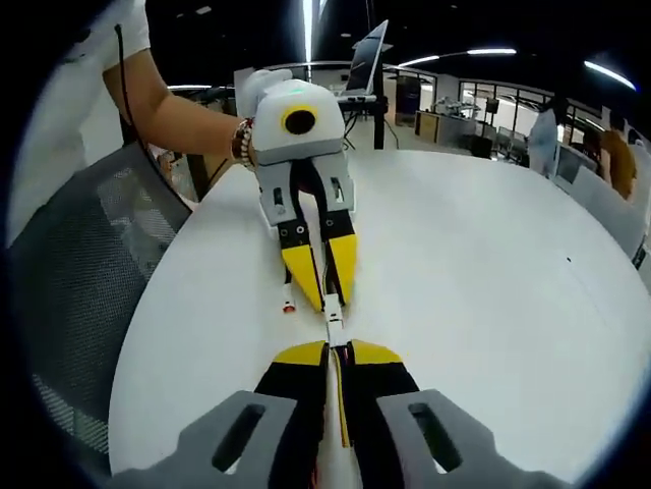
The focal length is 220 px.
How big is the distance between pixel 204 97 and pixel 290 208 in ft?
20.01

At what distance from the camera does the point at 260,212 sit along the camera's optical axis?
290 mm

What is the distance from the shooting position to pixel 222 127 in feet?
0.71

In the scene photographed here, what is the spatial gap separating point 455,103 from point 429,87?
957 millimetres

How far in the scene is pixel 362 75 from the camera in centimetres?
47.3

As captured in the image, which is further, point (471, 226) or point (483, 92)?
point (483, 92)

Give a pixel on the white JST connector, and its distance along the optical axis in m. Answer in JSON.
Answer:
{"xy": [334, 328], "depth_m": 0.134}

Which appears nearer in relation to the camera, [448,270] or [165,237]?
[448,270]

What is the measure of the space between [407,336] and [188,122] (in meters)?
0.35

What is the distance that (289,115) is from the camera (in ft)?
0.43

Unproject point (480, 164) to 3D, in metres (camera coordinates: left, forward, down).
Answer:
(-0.459, 0.521, -0.259)

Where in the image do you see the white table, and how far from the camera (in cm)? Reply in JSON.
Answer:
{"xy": [489, 285], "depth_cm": 17.0}

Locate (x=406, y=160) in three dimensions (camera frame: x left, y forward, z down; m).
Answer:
(-0.176, 0.472, -0.211)

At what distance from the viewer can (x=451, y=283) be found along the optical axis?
0.580ft

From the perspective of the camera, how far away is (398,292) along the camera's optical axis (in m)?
0.17

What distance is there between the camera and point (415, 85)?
13.076 feet

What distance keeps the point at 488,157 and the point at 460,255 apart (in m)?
4.77

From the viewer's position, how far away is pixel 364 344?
4.15 inches

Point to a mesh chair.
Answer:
(71,306)

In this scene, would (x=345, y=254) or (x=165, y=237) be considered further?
(x=165, y=237)
